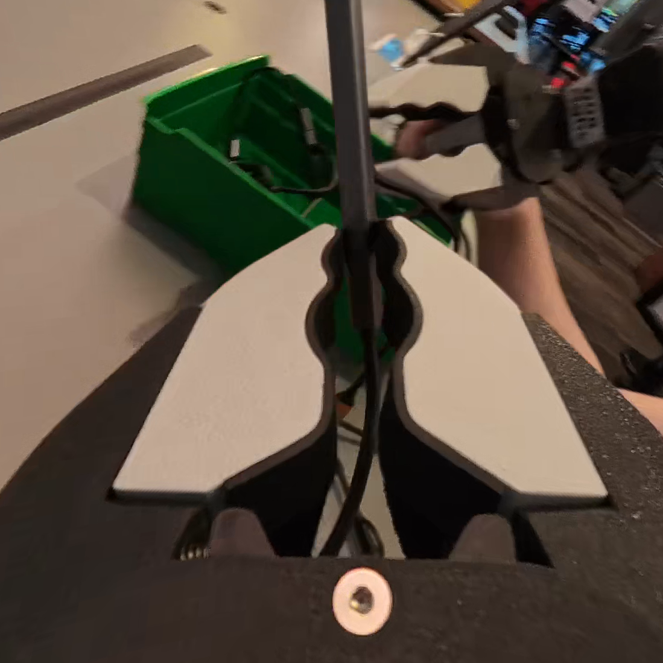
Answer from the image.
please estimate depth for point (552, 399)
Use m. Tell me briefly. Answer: Point (552, 399) appears at a camera distance of 0.077 meters.
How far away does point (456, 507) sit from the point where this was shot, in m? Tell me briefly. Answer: Point (456, 507) appears at a camera distance of 0.072 meters.
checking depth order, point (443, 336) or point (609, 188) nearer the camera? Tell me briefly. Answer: Point (443, 336) and point (609, 188) differ in depth, and the closer of them is point (443, 336).
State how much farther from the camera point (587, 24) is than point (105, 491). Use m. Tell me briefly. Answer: The distance from the camera to point (587, 24) exceeds that to point (105, 491) by 2.163 meters.
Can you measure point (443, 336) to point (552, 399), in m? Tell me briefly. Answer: Point (443, 336) and point (552, 399) sit about 0.021 meters from each other.
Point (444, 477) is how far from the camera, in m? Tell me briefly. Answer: Point (444, 477) lies at roughly 0.070 meters from the camera.
